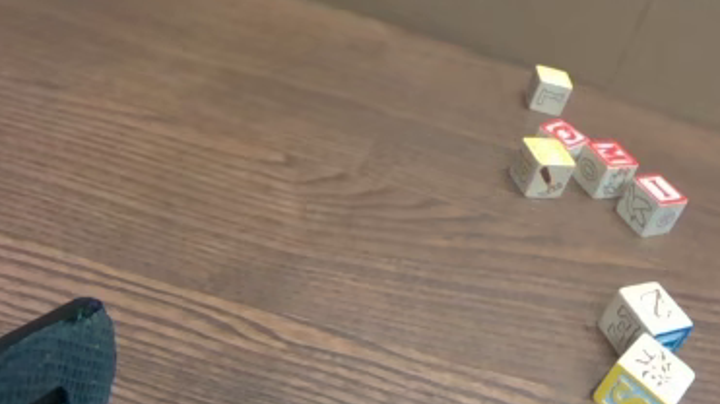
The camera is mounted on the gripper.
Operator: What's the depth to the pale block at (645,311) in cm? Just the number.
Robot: 32.5
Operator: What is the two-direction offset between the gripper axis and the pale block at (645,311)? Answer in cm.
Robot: 11.0 right, 16.4 down
